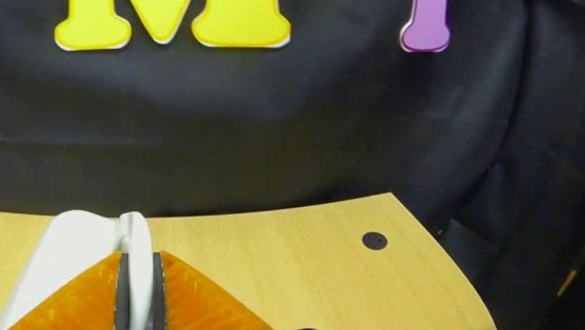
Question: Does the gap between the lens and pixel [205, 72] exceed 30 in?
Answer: No

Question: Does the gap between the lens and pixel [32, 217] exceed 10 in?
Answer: Yes

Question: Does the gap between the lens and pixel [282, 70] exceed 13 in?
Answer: Yes

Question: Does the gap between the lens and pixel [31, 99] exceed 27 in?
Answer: No

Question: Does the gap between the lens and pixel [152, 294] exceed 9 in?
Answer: No

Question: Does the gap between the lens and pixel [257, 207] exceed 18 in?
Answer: Yes

